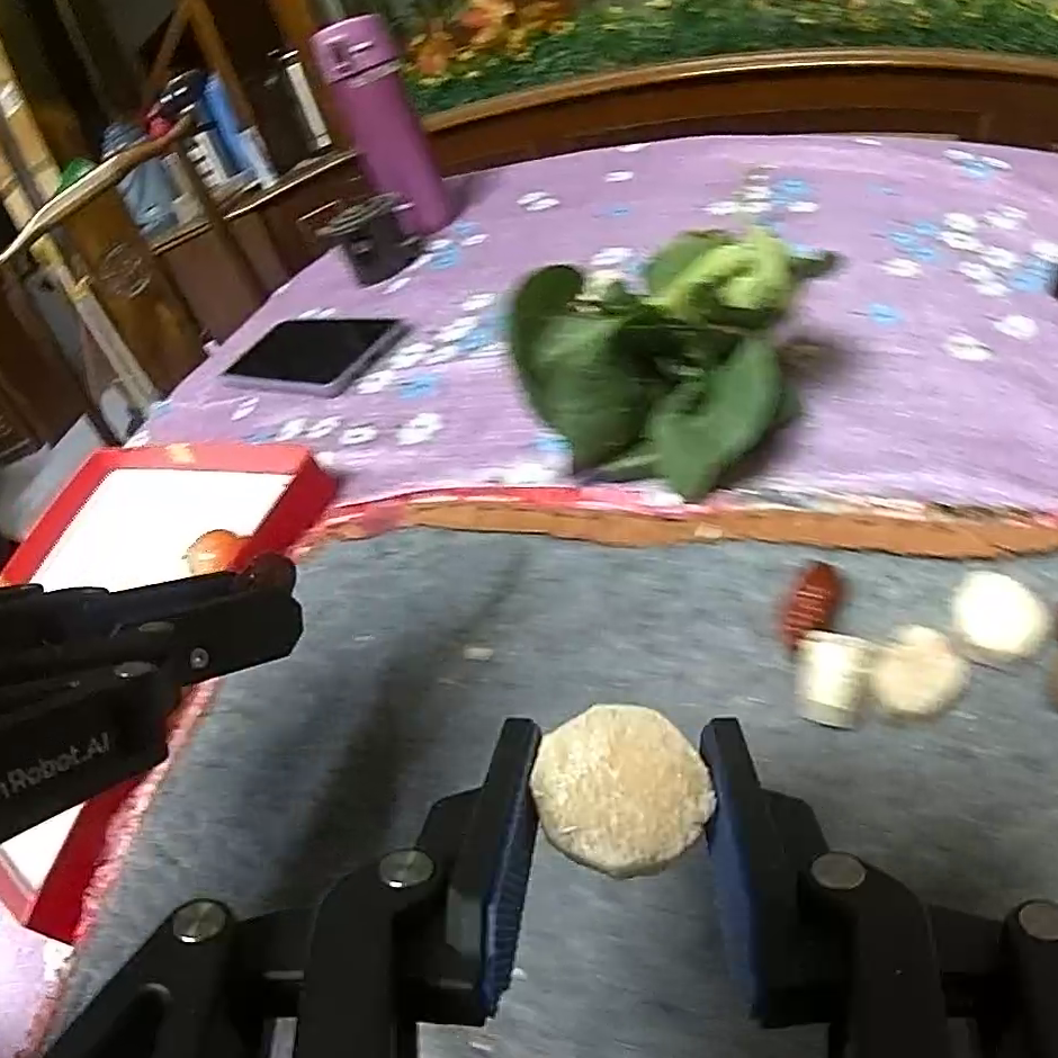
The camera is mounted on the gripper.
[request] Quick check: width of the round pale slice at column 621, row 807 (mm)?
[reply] roughly 26 mm
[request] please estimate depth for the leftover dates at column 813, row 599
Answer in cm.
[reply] Approximately 19.5 cm.
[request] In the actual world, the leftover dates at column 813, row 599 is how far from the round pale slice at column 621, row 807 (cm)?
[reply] My estimate is 11.7 cm.
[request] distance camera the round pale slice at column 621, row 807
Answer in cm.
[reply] The depth is 9.6 cm.
